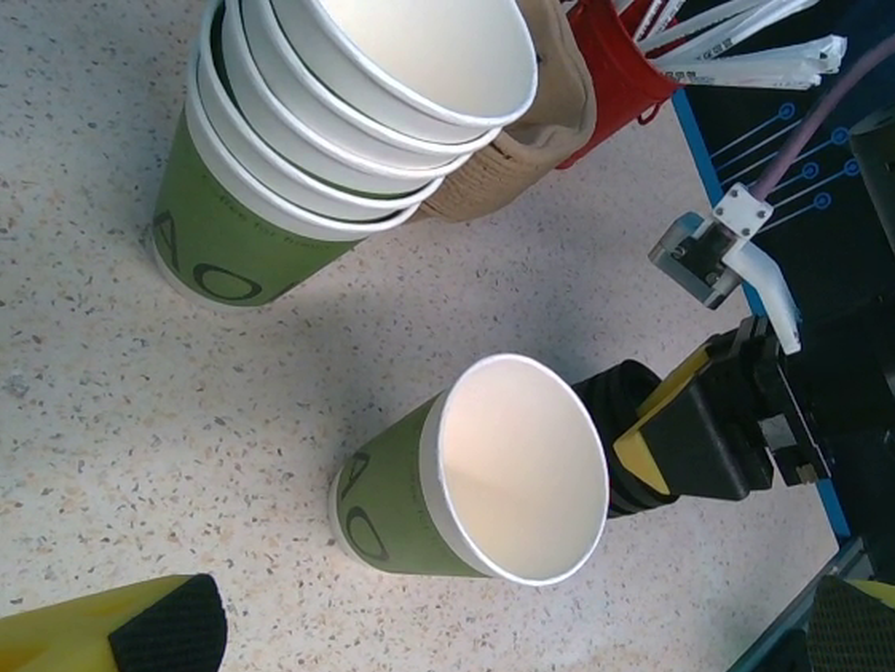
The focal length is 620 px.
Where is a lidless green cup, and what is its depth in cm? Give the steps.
Position in the image: (484, 486)
Edges: (354, 455), (606, 477)
Size in the image = sqrt((606 - 354)^2 + (477 - 455)^2) = 253 px
Actual size ≈ 11.1 cm
Depth = focal length * actual size / size in the image = 620 * 11.1 / 253 = 27.2 cm
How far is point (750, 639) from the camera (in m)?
0.492
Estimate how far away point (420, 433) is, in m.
0.224
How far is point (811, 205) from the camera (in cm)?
68.7
